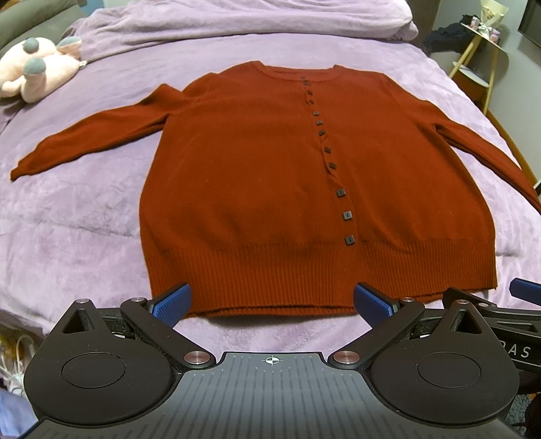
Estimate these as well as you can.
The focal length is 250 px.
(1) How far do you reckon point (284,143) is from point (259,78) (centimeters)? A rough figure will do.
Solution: approximately 22 centimeters
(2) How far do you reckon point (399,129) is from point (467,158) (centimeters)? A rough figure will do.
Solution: approximately 15 centimeters
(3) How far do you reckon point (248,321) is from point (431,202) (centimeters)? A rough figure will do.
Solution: approximately 27 centimeters
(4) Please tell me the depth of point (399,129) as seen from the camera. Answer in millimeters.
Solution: approximately 363 millimeters
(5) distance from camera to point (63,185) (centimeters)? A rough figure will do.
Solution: approximately 30 centimeters
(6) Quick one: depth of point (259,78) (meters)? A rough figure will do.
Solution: approximately 0.44 meters
